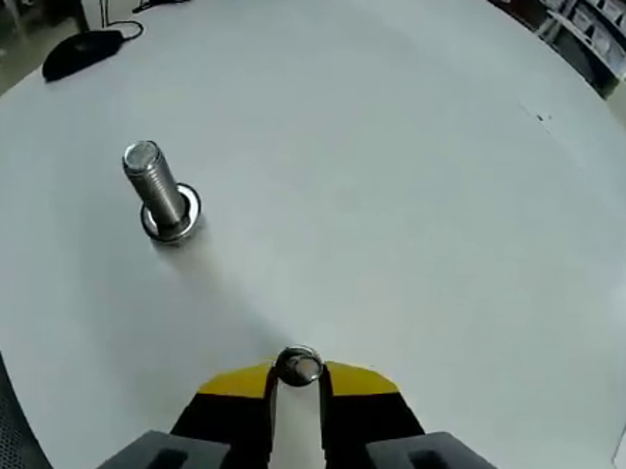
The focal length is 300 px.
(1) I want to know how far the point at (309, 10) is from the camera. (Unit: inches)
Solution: 12.5 inches
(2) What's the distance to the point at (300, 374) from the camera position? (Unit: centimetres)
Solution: 12.1 centimetres
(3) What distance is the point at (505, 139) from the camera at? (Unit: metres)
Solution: 0.252 metres
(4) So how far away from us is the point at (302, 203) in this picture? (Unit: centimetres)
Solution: 18.5 centimetres
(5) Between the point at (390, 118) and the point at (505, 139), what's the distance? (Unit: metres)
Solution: 0.136 metres
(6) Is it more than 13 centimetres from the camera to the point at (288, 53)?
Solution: yep
